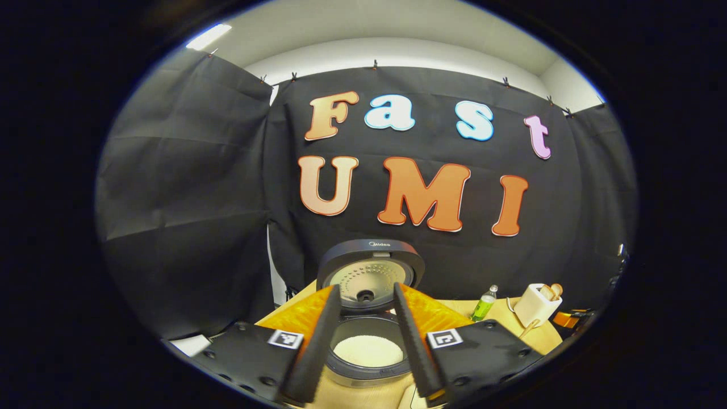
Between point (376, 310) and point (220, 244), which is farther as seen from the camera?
point (220, 244)

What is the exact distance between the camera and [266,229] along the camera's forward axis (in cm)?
99.6

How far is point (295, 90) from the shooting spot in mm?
867

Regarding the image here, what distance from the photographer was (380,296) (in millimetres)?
403

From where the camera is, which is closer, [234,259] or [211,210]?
[211,210]

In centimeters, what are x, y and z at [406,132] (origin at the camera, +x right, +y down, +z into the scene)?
(19.1, -38.2, 73.4)

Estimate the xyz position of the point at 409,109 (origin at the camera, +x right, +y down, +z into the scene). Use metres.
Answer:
(0.212, -0.524, 0.722)

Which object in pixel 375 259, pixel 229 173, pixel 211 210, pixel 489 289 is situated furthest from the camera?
pixel 229 173

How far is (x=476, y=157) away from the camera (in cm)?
65.1

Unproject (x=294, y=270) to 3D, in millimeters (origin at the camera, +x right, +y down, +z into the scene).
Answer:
(-468, 478, 1091)

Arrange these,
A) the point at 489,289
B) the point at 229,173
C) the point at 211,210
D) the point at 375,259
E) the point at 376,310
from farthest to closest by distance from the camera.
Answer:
the point at 229,173
the point at 211,210
the point at 489,289
the point at 376,310
the point at 375,259

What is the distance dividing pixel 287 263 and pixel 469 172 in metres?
1.19

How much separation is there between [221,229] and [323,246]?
55.2 centimetres

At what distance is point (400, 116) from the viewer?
735mm

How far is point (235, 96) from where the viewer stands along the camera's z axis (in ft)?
2.06

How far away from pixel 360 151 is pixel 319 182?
0.846 feet

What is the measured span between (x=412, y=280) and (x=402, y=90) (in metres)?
0.92

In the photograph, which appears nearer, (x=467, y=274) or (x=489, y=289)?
(x=489, y=289)

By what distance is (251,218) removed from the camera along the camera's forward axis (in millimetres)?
874

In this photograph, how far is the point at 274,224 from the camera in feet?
3.38

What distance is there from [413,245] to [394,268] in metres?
0.42

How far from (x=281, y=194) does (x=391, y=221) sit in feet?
2.20

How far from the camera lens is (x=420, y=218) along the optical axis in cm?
73.9
